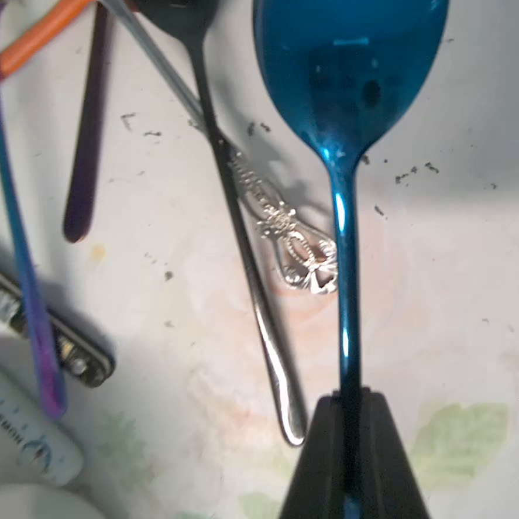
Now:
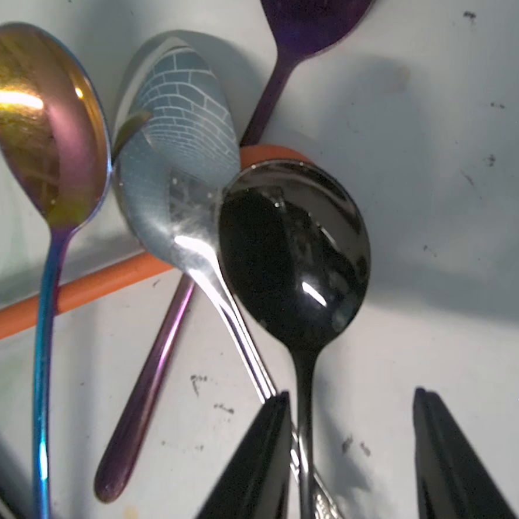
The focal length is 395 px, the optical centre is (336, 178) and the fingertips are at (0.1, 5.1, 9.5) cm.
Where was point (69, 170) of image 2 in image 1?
out of view
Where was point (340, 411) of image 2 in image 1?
[241, 102]
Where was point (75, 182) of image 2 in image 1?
out of view
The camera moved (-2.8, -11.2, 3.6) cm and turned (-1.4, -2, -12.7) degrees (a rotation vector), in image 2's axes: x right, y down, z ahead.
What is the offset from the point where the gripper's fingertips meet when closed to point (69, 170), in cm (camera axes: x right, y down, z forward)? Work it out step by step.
Same point in image 1: out of view, so can't triangulate
Estimated depth ≈ 11.5 cm
Right of the camera = (x - centre x) · depth / focal length = (69 - 336) · 11.5 / 395 = -7.8 cm
Down from the camera = (y - centre y) · depth / focal length = (170 - 178) · 11.5 / 395 = -0.2 cm
Offset = (right, down, depth) - fingertips = (-7.8, -0.2, 11.5) - (0.1, 5.1, 9.5) = (-7.9, -5.3, 2.0) cm
Would the fingertips close on that exact spot? no
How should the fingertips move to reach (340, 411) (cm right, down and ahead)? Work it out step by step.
Same point in image 1: (241, 102)
Lens distortion: small
With the camera's turn undone = (241, 102) rotated by (1.4, 2, 12.7) degrees = (275, 75)
Parallax in y = 75 - 411 = -336 px
Pixels from centre = 75 - 178 = -103 px
Depth = (focal length · move down - pixels from centre · move ahead) / parallax = (395 · (-11.2) - (-103) · 3.6) / (-336) = (-4424 - (-370.8)) / (-336) = -4053.2 / (-336) = 12.1 cm
Right of the camera ≈ 0.1 cm
Down from the camera ≈ 6.7 cm
Offset = (right, down, depth) - fingertips = (0.1, 6.7, 12.1) - (0.1, 5.1, 9.5) = (0.0, 1.6, 2.6) cm
Would the fingertips close on that exact spot? no
